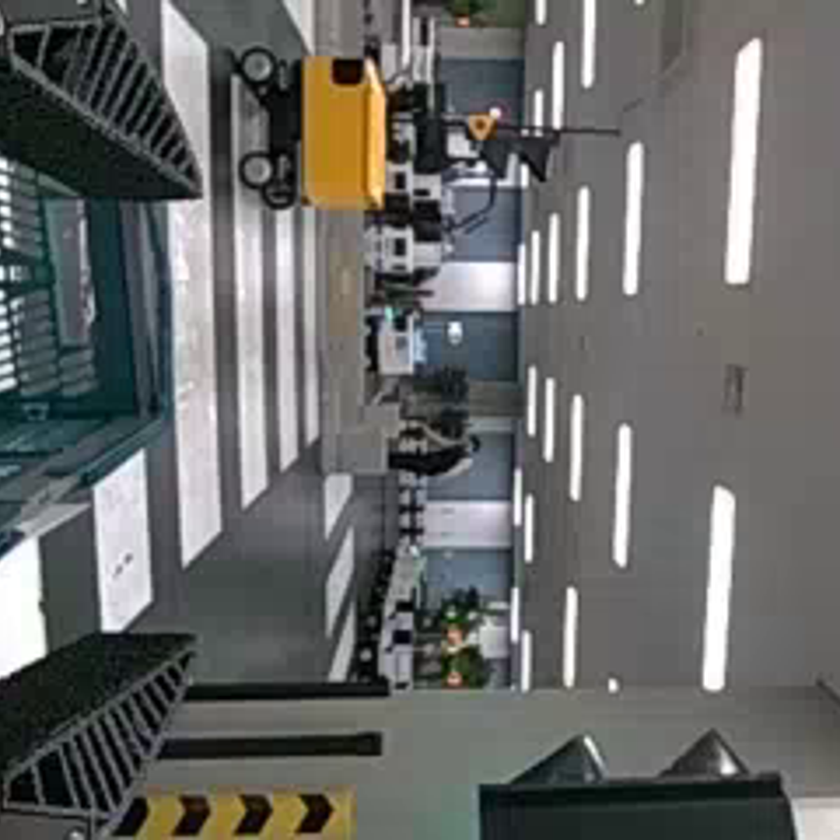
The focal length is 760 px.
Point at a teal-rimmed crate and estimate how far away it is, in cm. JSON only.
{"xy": [12, 323], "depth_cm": 46.1}
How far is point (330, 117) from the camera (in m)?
3.909
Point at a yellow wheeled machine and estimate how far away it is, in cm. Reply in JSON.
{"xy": [320, 96], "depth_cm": 387.3}
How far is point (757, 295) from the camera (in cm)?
390.8
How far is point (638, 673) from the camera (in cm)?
606.1
